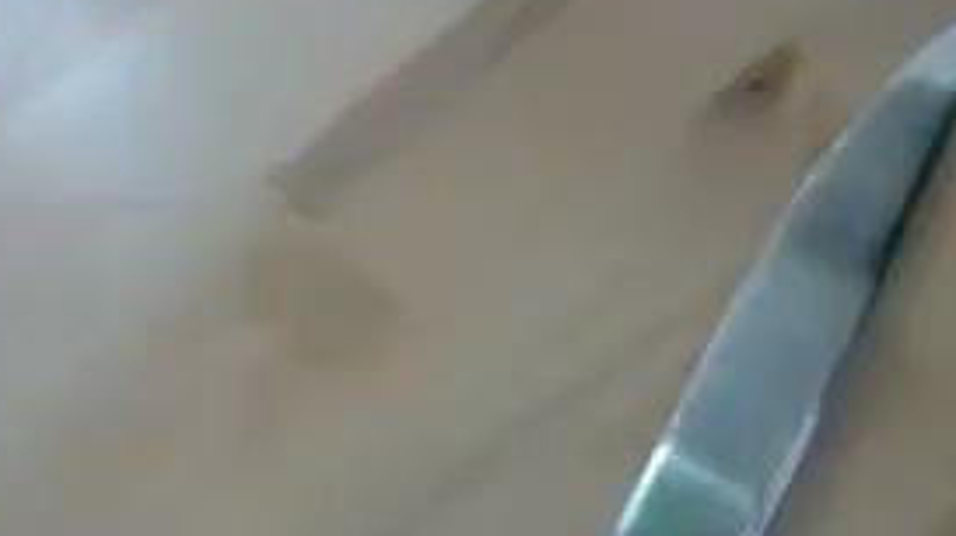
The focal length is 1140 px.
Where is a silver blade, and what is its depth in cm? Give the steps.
Position in the image: (744, 422)
Edge pixels: (738, 291), (847, 347)
Apparent size = √((847 - 738)² + (347 - 291)²) = 123 px
Actual size ≈ 1.8 cm
Depth = focal length · actual size / apparent size = 1140 · 1.8 / 123 = 16.7 cm
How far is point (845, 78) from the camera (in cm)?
18.8
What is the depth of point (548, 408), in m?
0.167
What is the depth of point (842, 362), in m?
0.168
